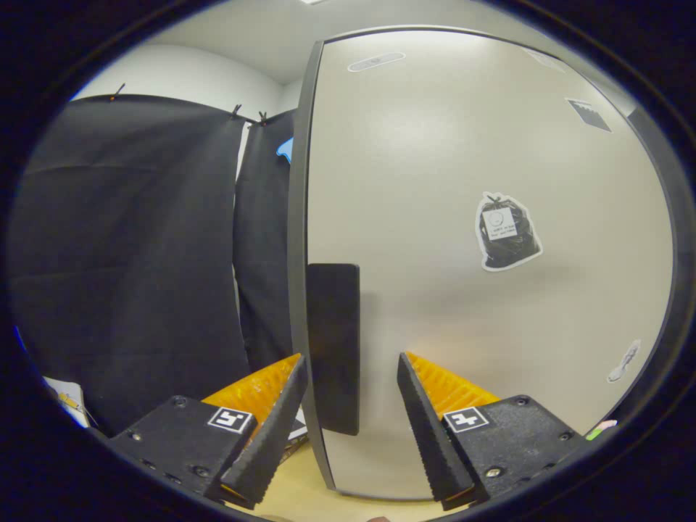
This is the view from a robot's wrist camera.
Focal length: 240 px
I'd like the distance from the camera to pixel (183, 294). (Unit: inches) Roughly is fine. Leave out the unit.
26
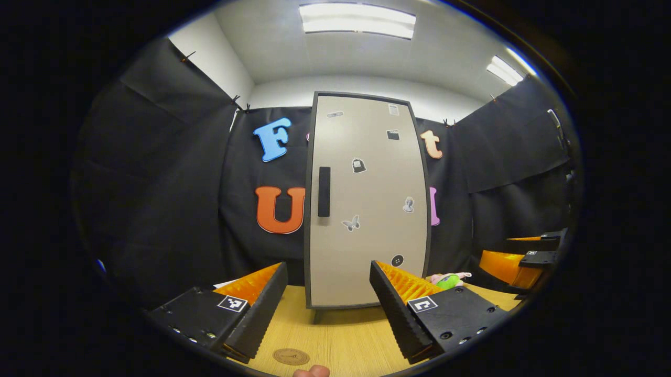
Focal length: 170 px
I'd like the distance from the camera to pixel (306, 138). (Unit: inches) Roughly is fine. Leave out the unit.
40
